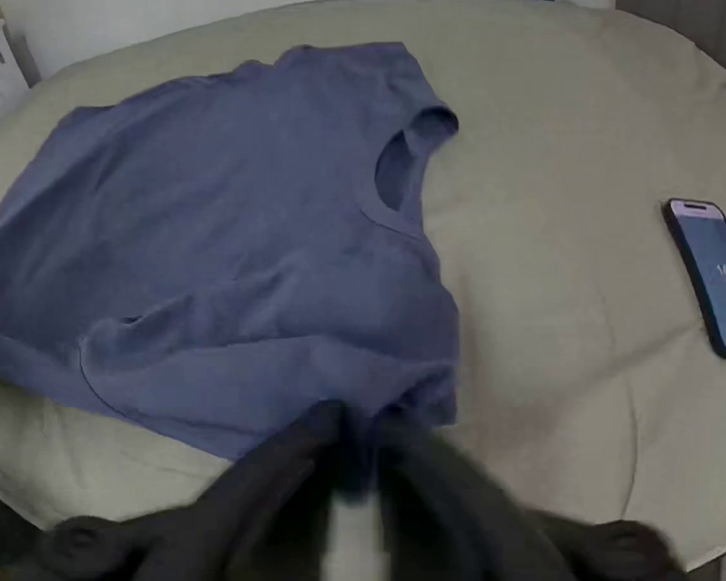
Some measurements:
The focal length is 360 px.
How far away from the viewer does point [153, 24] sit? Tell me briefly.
Point [153, 24] has a depth from the camera of 870mm.

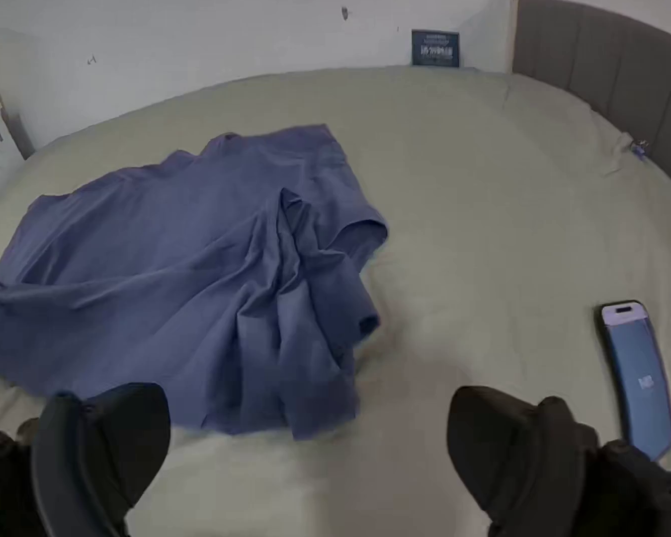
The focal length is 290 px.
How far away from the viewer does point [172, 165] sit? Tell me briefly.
Point [172, 165] has a depth from the camera of 348mm.

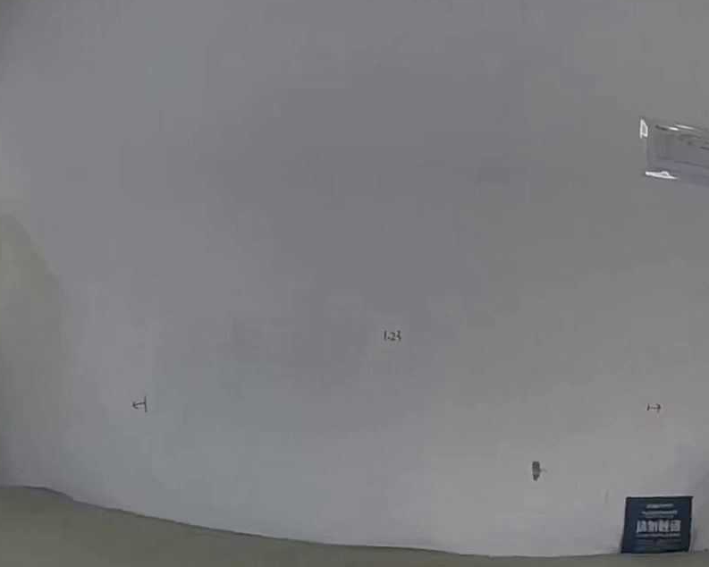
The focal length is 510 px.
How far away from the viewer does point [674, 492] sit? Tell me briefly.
Point [674, 492] has a depth from the camera of 941mm.

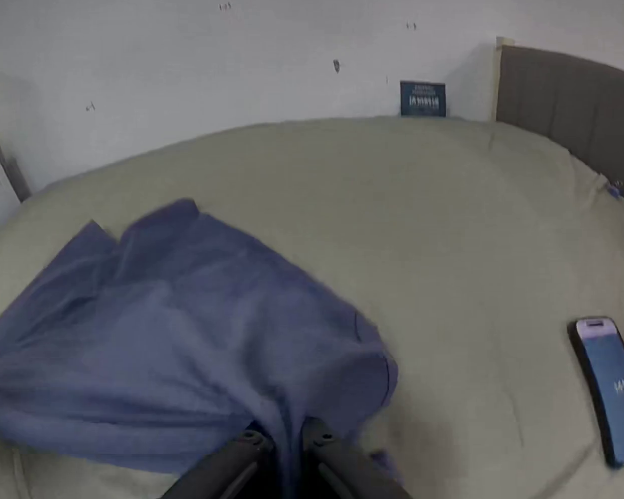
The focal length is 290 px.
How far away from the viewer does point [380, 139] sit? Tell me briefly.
Point [380, 139] has a depth from the camera of 642mm.

